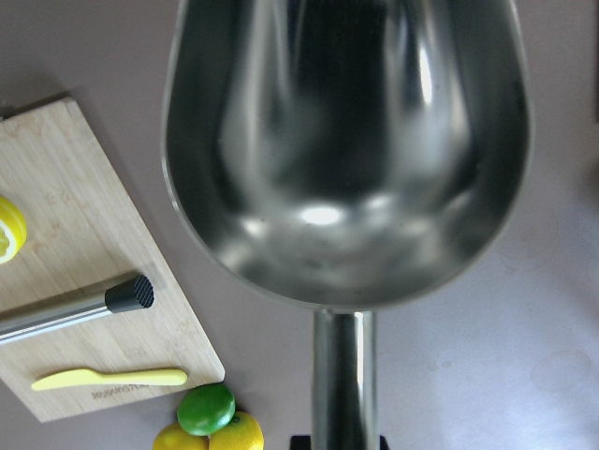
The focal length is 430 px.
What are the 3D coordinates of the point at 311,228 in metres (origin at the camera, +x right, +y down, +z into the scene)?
(0.002, 0.001, 0.102)

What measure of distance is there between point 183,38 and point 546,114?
14.25 inches

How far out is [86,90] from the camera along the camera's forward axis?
0.35 m

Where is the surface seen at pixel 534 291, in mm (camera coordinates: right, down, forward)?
(246, 71, 455)

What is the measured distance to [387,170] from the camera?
0.10 m

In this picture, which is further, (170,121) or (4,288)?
(4,288)

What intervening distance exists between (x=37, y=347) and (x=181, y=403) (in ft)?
0.54

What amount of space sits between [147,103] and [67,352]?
28.5 centimetres

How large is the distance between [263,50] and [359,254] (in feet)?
0.17

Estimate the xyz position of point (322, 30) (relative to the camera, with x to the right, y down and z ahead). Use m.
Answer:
(0.005, -0.044, 0.099)

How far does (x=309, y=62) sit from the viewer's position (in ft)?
0.34

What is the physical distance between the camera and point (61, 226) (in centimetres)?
39.0

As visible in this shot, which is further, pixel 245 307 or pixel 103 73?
pixel 245 307

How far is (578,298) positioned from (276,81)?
48.2 cm

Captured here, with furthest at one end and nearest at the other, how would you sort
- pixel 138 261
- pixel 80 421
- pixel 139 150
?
pixel 80 421, pixel 138 261, pixel 139 150

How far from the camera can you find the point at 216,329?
1.543 feet

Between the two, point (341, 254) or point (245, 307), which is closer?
point (341, 254)

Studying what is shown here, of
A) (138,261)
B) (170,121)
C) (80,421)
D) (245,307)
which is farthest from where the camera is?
(80,421)

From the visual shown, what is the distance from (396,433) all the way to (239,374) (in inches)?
8.85

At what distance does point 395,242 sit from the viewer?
9.9 cm

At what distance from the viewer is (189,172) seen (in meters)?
0.09

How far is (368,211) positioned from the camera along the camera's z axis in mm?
103

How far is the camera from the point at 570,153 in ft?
1.26
